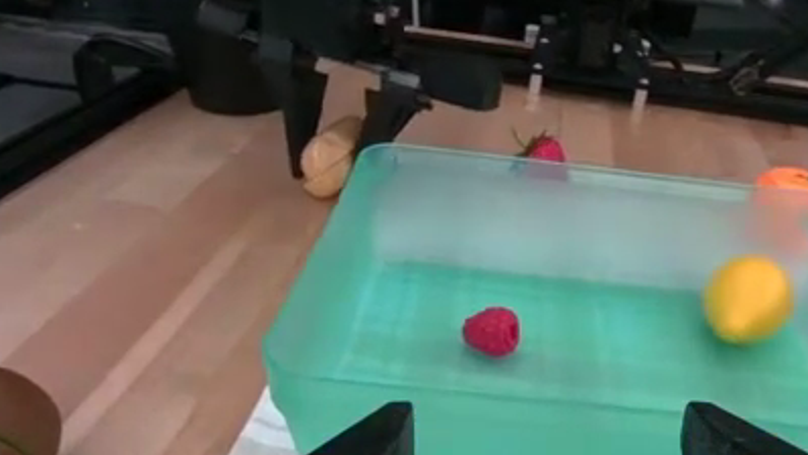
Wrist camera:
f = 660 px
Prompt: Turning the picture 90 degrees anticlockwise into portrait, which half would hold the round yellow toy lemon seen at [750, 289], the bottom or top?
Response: top

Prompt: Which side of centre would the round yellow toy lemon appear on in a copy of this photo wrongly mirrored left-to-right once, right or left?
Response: left

